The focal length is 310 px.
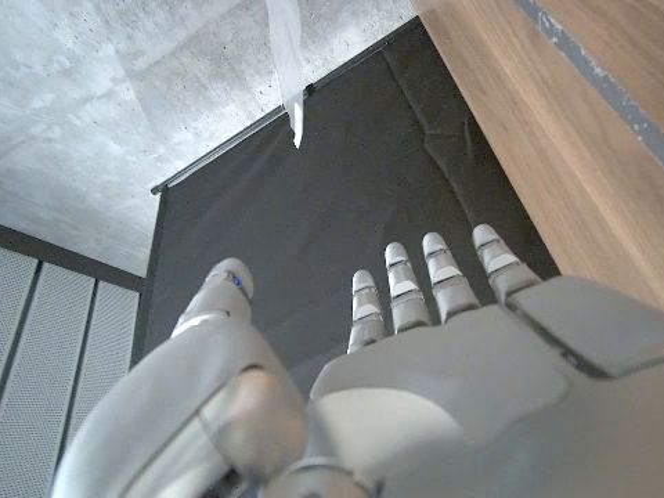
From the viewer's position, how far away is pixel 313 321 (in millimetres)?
560

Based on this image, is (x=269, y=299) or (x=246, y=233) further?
(x=246, y=233)

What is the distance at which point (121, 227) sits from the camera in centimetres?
134.9

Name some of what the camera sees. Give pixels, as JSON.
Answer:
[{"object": "protector", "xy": [289, 62]}]

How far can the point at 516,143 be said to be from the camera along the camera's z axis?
0.407 meters

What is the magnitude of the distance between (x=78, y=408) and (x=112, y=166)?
792mm

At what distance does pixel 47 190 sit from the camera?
1.166 metres

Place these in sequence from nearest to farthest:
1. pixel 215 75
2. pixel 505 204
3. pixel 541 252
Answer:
pixel 541 252 → pixel 505 204 → pixel 215 75

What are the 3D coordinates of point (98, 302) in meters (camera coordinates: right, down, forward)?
(-0.969, 0.209, 1.424)

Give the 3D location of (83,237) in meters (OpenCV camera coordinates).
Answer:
(-0.980, -0.041, 1.364)

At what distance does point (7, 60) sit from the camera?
86.0cm

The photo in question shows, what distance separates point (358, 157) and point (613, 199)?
20.03 inches

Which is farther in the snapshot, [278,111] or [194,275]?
[278,111]

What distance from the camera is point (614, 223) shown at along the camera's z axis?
25.0 cm

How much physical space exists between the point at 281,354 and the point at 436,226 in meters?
0.348

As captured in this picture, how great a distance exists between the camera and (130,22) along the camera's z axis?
82.5 centimetres

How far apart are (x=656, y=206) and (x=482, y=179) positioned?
1.128 feet

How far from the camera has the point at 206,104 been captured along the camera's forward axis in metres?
0.994
